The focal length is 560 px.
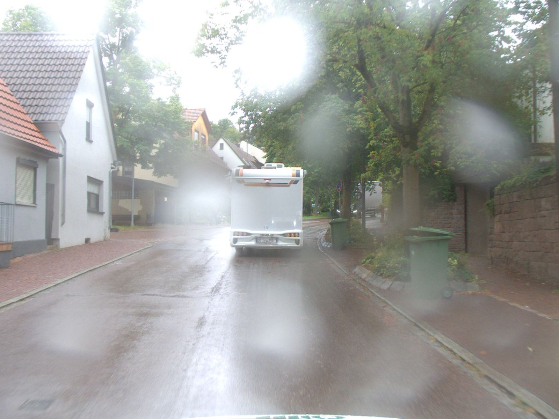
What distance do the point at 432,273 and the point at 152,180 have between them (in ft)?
118

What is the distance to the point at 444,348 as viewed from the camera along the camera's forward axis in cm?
635

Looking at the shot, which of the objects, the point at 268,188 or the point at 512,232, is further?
the point at 268,188

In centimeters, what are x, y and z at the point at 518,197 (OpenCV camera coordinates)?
(544, -26, 1292)

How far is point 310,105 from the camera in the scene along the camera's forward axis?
2158 cm

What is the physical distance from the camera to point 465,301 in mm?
9046

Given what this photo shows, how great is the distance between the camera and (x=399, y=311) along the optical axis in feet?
27.9

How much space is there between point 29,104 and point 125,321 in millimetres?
12303

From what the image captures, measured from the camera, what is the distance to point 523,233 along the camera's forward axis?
497 inches

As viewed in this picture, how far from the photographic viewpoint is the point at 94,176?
2035 cm

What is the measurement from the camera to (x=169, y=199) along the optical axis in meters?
40.8

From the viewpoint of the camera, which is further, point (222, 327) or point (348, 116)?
point (348, 116)

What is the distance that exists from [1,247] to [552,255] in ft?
37.4

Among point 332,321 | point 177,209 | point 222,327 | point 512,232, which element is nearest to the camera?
point 222,327

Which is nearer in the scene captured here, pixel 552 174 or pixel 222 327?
pixel 222 327

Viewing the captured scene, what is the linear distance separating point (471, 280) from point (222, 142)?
58633 mm

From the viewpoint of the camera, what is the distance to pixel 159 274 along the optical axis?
1228 centimetres

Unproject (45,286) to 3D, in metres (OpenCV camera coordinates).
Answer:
(-4.38, 1.37, 10.50)

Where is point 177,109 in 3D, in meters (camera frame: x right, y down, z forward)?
(-6.15, -5.72, 33.76)

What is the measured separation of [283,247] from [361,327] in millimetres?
9624

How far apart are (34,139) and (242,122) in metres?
7.59

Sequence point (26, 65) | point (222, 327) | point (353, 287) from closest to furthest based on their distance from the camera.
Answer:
point (222, 327), point (353, 287), point (26, 65)

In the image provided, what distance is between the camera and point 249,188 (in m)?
16.9
